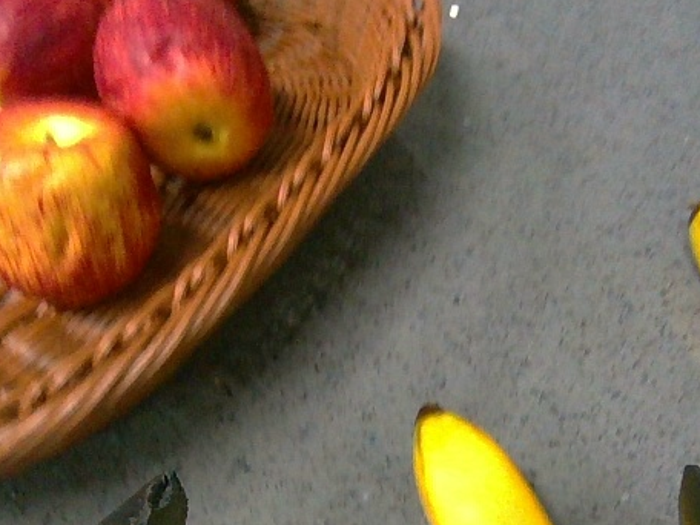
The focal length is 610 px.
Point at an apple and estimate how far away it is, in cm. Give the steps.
Position in the image: (54, 197)
Edge pixels: (20, 102), (98, 301)
Size in the image = √((98 - 20)² + (301 - 102)²) = 214 px
True size ≈ 7.2 cm
Distance from the camera = focal length × true size / size in the image = 610 × 7.2 / 214 = 20.5 cm
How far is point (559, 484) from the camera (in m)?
0.205
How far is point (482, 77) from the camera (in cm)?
31.5
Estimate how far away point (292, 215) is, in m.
0.192
